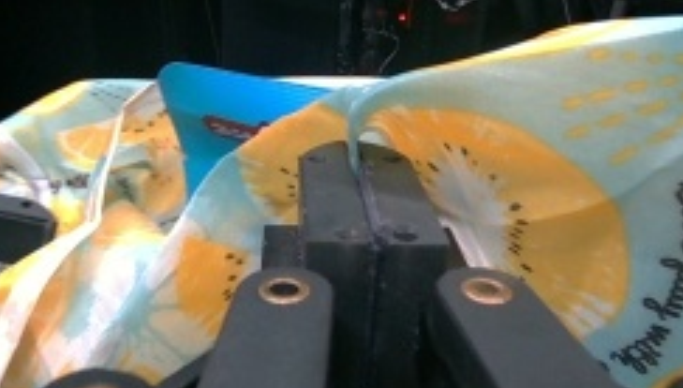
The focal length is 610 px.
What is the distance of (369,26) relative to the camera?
2014mm

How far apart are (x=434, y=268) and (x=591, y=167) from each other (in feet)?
0.143

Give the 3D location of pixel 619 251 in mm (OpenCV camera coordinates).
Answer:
(50, 10, 115)

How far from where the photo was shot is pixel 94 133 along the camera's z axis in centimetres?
22.3

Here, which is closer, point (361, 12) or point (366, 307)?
point (366, 307)

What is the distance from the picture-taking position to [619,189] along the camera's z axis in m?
0.109

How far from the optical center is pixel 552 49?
0.102 meters

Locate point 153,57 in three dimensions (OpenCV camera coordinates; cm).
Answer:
(-51.8, -37.3, 162.0)

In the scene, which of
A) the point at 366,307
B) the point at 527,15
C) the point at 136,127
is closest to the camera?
the point at 366,307

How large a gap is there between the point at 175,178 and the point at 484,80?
5.72 inches

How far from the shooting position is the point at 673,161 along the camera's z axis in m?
0.104

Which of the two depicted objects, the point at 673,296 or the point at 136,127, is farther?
the point at 136,127

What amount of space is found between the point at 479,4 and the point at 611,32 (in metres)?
1.577

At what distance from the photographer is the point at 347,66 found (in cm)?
186.2

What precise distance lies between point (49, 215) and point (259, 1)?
61.18 inches

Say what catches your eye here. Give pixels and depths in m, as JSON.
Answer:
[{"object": "blue packet", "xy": [229, 119], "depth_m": 0.190}]

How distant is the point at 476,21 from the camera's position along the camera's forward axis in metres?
1.608

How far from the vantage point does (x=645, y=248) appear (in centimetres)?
11.3
